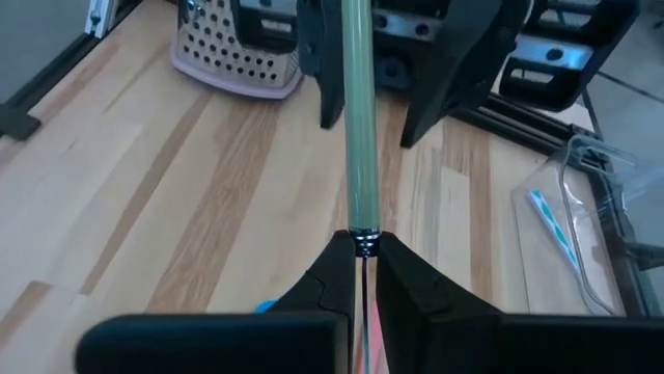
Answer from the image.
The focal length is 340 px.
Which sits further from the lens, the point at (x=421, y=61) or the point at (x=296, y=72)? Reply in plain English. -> Probably the point at (x=296, y=72).
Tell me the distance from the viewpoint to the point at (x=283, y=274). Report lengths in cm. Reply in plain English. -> Close to 32.7 cm.
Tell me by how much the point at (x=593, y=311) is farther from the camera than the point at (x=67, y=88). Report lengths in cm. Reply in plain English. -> 5.8 cm farther.
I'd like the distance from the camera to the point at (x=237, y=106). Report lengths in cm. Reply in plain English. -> Roughly 40.9 cm from the viewpoint.
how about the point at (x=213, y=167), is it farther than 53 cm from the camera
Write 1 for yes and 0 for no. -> 0
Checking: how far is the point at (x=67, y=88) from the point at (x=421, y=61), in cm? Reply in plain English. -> I get 37.6 cm.
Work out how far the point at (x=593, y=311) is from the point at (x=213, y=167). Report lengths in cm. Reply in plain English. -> Around 48.5 cm.
